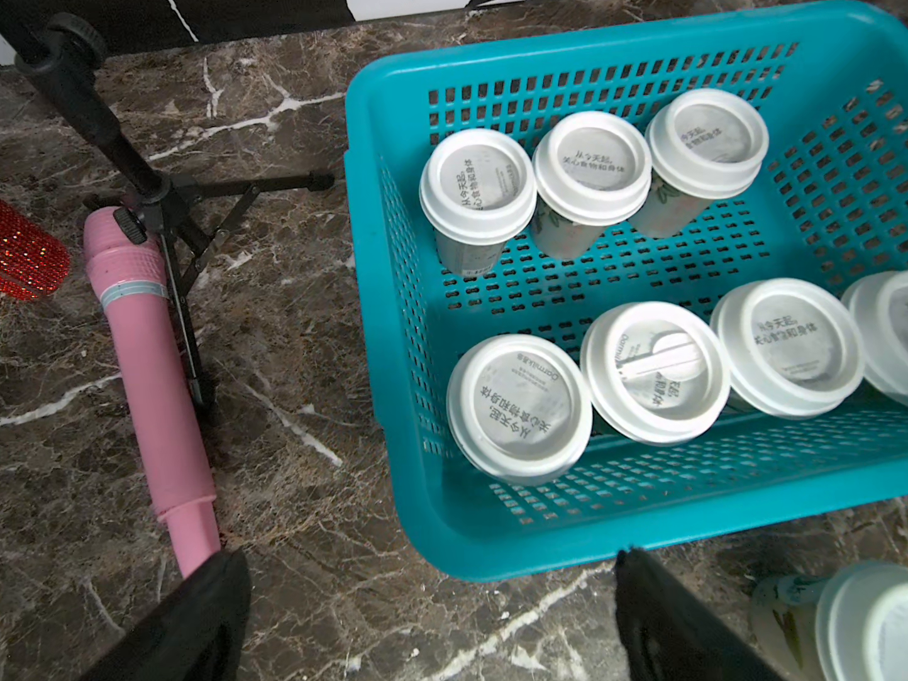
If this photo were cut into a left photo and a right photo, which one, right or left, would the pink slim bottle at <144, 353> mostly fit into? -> Left
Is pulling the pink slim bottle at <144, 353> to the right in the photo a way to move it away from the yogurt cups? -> No
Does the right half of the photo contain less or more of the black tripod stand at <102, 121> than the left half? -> Less
